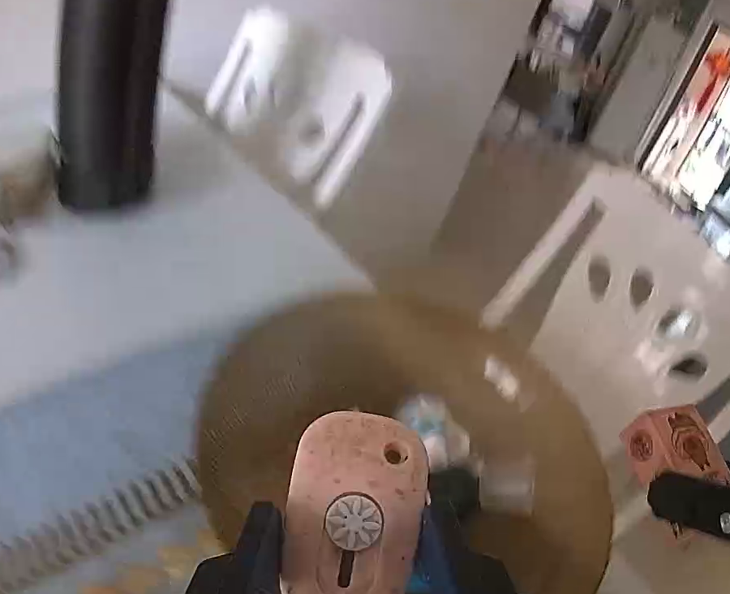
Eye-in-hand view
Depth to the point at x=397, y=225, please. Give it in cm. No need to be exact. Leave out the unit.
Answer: 169
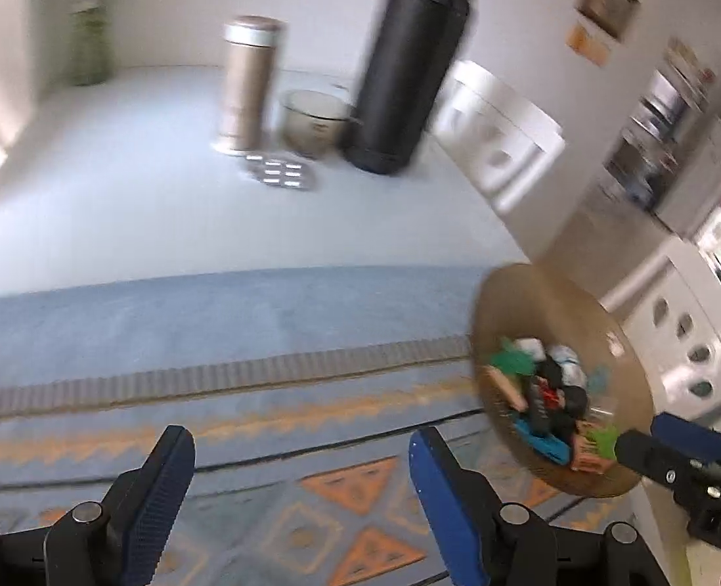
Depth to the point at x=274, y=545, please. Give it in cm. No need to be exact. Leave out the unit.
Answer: 23
